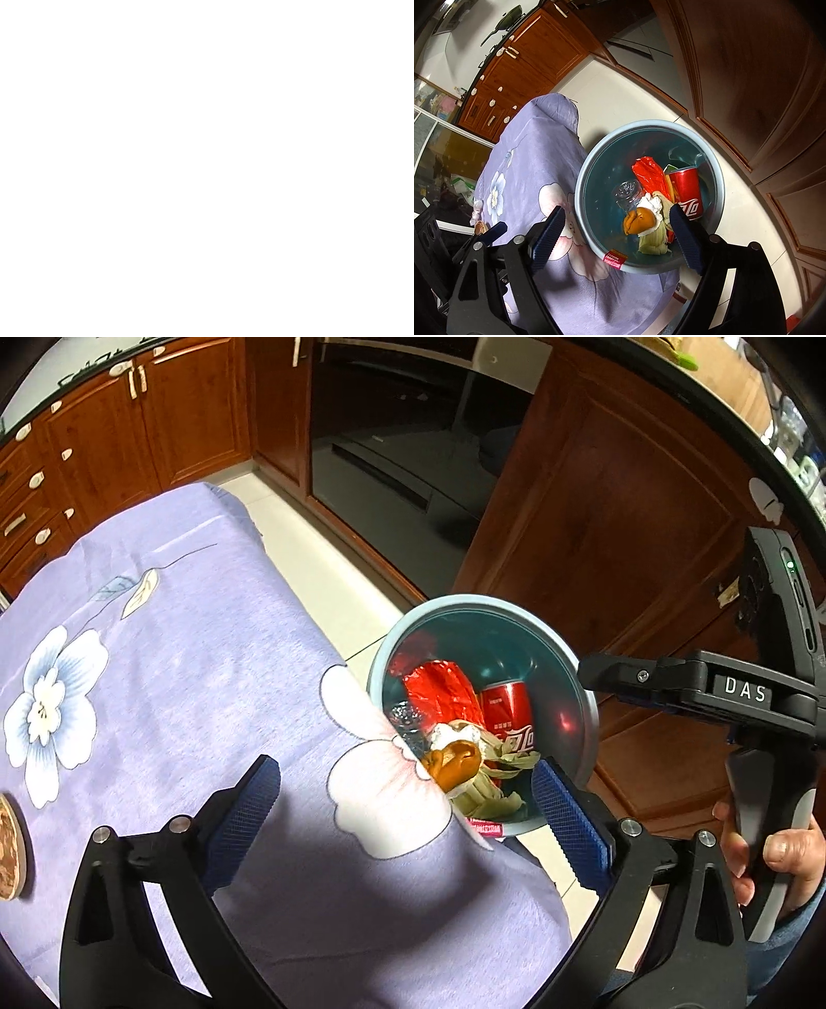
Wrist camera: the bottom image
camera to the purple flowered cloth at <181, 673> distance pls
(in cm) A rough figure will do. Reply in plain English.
Looking through the camera, the purple flowered cloth at <181, 673> is about 17 centimetres away.
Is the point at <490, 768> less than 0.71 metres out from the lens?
yep
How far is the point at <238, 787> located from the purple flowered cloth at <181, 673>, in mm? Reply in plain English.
The direct distance between the point at <238, 787> and the purple flowered cloth at <181, 673> works out to 135 millimetres.
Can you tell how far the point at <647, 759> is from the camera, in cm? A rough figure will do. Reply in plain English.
The point at <647, 759> appears at a camera distance of 45 centimetres.
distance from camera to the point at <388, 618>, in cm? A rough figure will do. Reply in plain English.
In this image, the depth of the point at <388, 618> is roughly 83 centimetres.
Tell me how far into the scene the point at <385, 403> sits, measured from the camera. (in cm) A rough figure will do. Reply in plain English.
The point at <385, 403> lies at roughly 45 centimetres from the camera.
